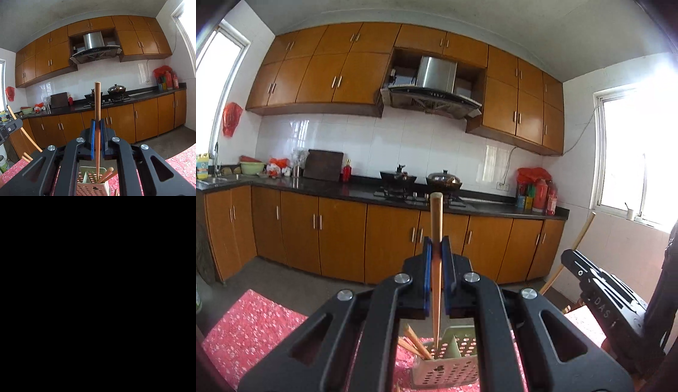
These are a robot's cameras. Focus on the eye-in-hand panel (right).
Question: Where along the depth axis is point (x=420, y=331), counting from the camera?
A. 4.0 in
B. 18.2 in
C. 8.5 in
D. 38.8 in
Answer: D

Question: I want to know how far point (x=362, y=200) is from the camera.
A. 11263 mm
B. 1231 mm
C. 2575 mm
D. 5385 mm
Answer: B

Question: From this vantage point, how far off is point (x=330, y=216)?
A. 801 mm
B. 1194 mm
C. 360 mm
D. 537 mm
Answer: B

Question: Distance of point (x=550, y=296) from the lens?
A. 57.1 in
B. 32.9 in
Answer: A

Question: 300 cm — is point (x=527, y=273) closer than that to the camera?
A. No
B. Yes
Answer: B

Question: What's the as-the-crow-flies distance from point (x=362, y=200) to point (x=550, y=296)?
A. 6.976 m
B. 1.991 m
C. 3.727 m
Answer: B

